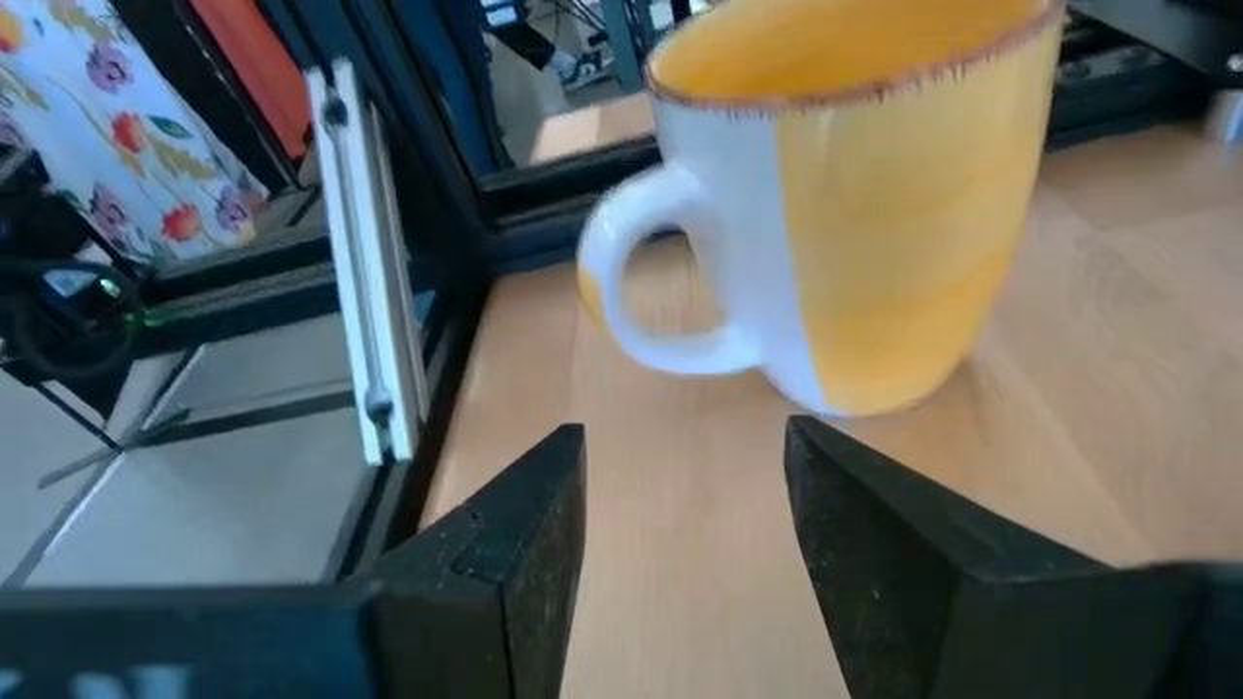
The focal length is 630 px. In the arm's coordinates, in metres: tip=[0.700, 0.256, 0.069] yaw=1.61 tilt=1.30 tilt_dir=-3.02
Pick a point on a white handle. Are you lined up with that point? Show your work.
White handle: at (653, 202)
Spot straight below the gripper: (750, 643)
Offset right in the image ≈ 0.003 m
Offset up in the image ≈ 0.058 m
Image right, in the arm's axes = (cos(yaw), sin(yaw)) = (cos(1.61), sin(1.61)) = (-0.039, 0.999)
Image up, in the arm's axes = (-sin(yaw), cos(yaw)) = (-0.999, -0.039)
Move = offset right × image right + offset up × image up = 0.003 × (-0.039, 0.999) + 0.058 × (-0.999, -0.039) = (-0.058, 0.001) m
Goal = tip + move = (0.700, 0.256) + (-0.058, 0.001) = (0.642, 0.257) m
Length of the move = √((-0.058)² + 0.001²) = 0.058 m
Lined up (within 0.02 m)? 0.058 ≥ 0.02, so no
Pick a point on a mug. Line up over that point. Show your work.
Mug: at (851, 109)
Spot straight below the gripper: (750, 643)
Offset right in the image ≈ 0.045 m
Offset up in the image ≈ 0.042 m
Image right, in the arm's axes = (cos(yaw), sin(yaw)) = (cos(1.61), sin(1.61)) = (-0.039, 0.999)
Image up, in the arm's axes = (-sin(yaw), cos(yaw)) = (-0.999, -0.039)
Move = offset right × image right + offset up × image up = 0.045 × (-0.039, 0.999) + 0.042 × (-0.999, -0.039) = (-0.044, 0.043) m
Goal = tip + move = (0.700, 0.256) + (-0.044, 0.043) = (0.656, 0.299) m
Length of the move = √((-0.044)² + 0.043²) = 0.062 m
Lined up already (within 0.02 m)? 0.062 ≥ 0.02, so no
